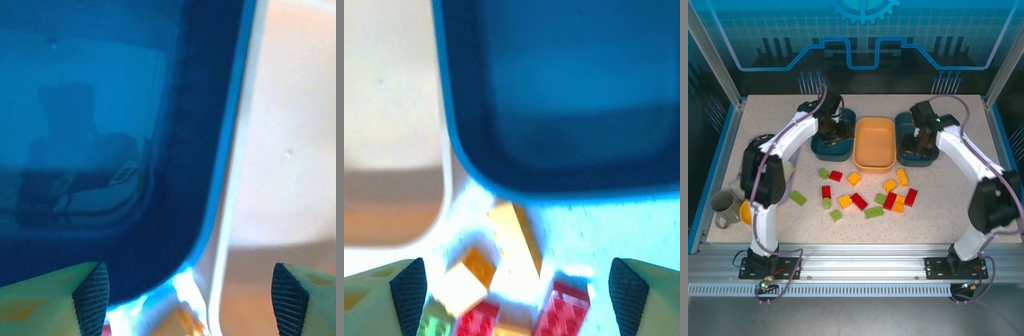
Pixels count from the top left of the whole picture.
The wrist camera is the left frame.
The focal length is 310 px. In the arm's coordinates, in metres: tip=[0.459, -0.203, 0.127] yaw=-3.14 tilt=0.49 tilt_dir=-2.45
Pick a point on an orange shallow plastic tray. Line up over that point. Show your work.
Orange shallow plastic tray: at (306, 149)
Where the gripper would land: (124, 192)
Gap right in the image ≈ 0.138 m
Gap up in the image ≈ 0.021 m
Image right, in the arm's axes = (cos(yaw), sin(yaw)) = (cos(-3.14), sin(-3.14)) = (-1.000, -0.002)
Image up, in the arm's axes = (-sin(yaw), cos(yaw)) = (0.002, -1.000)
Move = gap right × image right + gap up × image up = 0.138 × (-1.000, -0.002) + 0.021 × (0.002, -1.000) = (-0.138, -0.021) m
Goal = tip + move = (0.459, -0.203) + (-0.138, -0.021) = (0.321, -0.224) m
Distance to move = √((-0.138)² + (-0.021)²) = 0.140 m
Lined up to begin with (within 0.02 m)? 0.140 ≥ 0.02, so no
